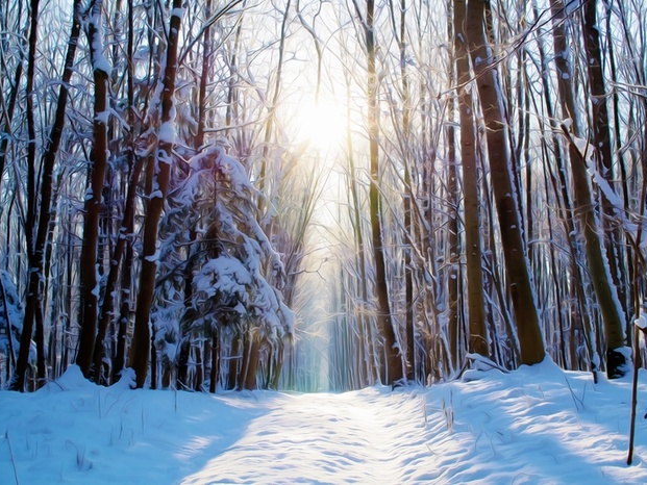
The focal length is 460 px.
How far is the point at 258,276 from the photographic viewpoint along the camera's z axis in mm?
8060

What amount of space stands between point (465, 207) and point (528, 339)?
2.44 metres

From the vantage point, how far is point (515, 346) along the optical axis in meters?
9.13

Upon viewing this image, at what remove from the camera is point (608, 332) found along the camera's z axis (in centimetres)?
485

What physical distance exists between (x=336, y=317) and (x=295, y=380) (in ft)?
18.6

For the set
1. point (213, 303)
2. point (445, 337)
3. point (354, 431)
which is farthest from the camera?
point (445, 337)

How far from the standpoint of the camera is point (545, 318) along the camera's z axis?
21.4 metres

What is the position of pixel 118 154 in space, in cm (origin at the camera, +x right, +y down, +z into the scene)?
(-451, -193, 1008)

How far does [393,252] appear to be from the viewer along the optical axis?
2095 cm

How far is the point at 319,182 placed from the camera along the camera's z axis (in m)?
15.5

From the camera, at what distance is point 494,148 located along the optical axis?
635 cm

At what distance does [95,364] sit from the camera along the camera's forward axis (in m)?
8.58

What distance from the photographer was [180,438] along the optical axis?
15.3 feet

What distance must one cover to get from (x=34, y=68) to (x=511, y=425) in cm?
1057

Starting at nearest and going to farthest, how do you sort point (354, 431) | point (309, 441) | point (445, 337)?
point (309, 441) → point (354, 431) → point (445, 337)

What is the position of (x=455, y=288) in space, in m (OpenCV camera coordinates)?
(3.36, 1.18, 11.82)

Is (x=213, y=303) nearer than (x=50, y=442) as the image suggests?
No

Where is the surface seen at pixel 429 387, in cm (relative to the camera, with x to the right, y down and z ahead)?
(198, 272, 868)

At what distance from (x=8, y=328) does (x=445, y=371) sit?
9673 millimetres

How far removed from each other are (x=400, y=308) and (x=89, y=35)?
14.4 meters

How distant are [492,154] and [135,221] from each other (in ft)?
29.5

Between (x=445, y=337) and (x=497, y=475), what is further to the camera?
(x=445, y=337)

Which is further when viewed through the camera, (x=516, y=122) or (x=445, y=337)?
(x=516, y=122)
